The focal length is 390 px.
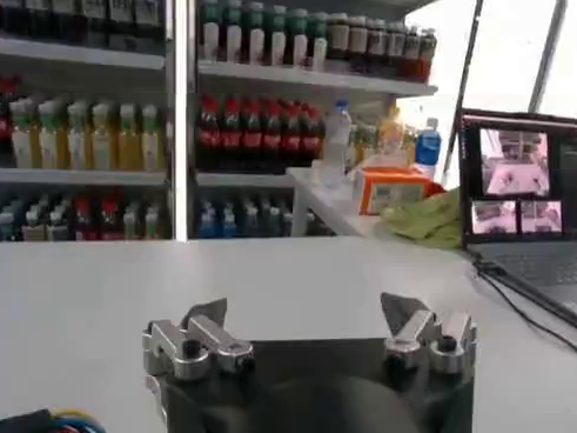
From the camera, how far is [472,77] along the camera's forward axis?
2105 mm

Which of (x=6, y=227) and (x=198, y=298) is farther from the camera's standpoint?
(x=6, y=227)

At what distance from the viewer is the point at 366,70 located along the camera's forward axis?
141.1 centimetres

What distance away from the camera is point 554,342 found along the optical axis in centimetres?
42.3

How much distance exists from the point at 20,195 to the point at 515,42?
2483 millimetres

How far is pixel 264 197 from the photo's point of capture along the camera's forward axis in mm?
1567

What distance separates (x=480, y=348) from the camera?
0.402m

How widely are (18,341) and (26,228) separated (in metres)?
1.048

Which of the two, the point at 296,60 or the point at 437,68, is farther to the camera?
the point at 437,68

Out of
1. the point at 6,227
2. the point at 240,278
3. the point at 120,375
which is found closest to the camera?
the point at 120,375

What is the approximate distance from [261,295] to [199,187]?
110.6 centimetres

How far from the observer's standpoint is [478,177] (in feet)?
2.221

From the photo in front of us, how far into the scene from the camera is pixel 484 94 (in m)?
2.159

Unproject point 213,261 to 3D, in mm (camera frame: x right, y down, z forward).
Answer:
(-105, 63, 544)

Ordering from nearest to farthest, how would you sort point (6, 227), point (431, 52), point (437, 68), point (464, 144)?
point (464, 144), point (6, 227), point (431, 52), point (437, 68)

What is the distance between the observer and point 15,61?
137.2cm

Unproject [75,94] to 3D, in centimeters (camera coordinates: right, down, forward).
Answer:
(-78.8, -44.9, 145.5)

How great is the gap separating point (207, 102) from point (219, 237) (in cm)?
46.4

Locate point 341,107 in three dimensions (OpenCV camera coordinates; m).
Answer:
(0.132, -0.271, 0.973)

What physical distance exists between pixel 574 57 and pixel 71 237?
2.725m

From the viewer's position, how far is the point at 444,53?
193.6cm

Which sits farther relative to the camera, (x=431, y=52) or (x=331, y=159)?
(x=431, y=52)

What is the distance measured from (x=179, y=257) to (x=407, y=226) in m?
0.399
